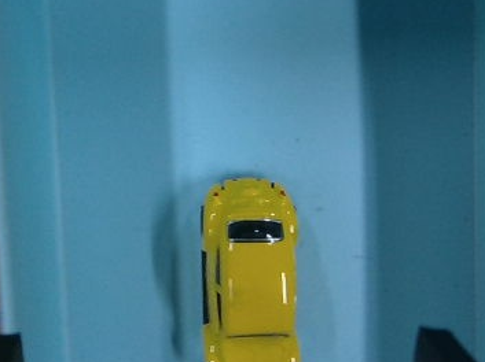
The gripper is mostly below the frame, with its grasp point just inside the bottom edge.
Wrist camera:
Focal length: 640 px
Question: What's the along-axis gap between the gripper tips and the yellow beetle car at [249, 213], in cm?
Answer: 13.0cm from the fingertips.

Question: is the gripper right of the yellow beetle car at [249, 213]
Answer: No

